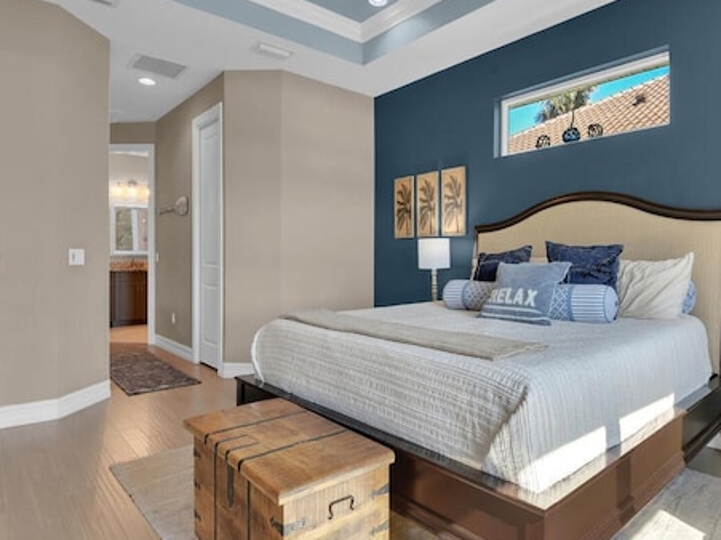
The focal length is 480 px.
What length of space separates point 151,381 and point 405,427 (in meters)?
3.40

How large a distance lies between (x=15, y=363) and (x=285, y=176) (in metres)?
2.43

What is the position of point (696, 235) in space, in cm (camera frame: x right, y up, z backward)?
(198, 20, -264)

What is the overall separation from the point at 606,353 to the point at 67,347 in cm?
351

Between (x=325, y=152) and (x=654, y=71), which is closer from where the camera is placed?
(x=654, y=71)

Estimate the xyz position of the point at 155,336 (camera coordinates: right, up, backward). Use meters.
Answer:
(-2.45, -0.81, -6.25)

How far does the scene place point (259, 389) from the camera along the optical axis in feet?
8.27

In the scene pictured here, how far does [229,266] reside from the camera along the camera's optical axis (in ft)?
15.0

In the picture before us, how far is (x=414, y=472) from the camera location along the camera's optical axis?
63.9 inches

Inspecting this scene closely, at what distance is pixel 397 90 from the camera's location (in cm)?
492

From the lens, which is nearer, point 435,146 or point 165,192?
point 435,146

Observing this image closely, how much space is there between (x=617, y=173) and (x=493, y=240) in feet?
3.51

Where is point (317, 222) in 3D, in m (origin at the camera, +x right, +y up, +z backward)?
(-0.40, 0.46, -4.83)

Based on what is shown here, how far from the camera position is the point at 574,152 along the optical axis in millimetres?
3309

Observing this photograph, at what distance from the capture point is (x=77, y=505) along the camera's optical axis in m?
2.27

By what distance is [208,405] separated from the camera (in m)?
3.74

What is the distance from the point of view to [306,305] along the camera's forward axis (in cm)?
481

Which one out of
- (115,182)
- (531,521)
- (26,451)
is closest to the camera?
(531,521)

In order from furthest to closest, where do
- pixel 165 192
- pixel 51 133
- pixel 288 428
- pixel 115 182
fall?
pixel 115 182 > pixel 165 192 > pixel 51 133 > pixel 288 428

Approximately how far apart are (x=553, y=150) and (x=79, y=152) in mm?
3449

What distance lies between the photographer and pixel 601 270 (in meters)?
2.69

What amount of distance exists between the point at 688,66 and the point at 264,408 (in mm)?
3033

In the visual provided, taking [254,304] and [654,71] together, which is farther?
[254,304]
